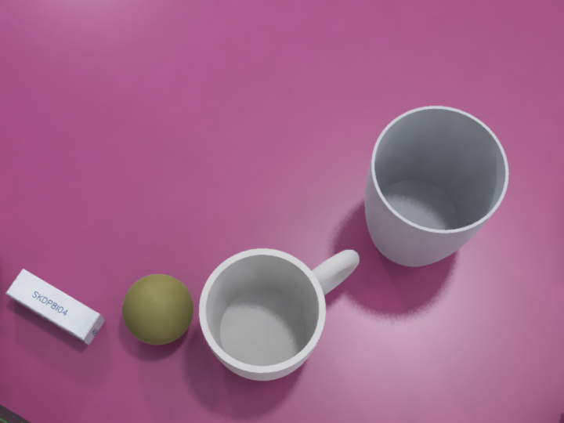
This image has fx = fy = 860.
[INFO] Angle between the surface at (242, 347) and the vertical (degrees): 90
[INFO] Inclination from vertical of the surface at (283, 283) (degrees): 7
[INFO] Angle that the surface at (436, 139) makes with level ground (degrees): 87
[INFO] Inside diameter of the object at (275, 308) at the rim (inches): 2.5
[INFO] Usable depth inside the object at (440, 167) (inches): 3.6
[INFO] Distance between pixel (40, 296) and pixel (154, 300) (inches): 3.1
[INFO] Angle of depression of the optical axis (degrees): 70
